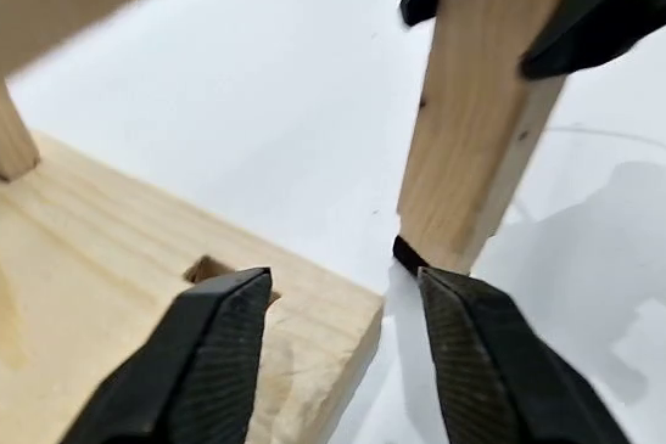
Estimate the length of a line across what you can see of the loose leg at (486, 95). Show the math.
Real size ≈ 3.8 cm
Edge pixels: (424, 83), (551, 109)
Size in the image = √((551 − 424)² + (109 − 83)²) = 130 px
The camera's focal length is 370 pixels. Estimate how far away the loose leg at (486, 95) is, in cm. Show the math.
Depth = focal length × real size ÷ size in the image = 370 × 3.8 ÷ 130 = 10.8 cm
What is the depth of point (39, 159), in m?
0.18
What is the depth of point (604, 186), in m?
0.20
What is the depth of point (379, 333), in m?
0.14
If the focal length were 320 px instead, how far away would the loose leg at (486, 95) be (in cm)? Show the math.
Depth = focal length × real size ÷ size in the image = 320 × 3.8 ÷ 130 = 9.4 cm
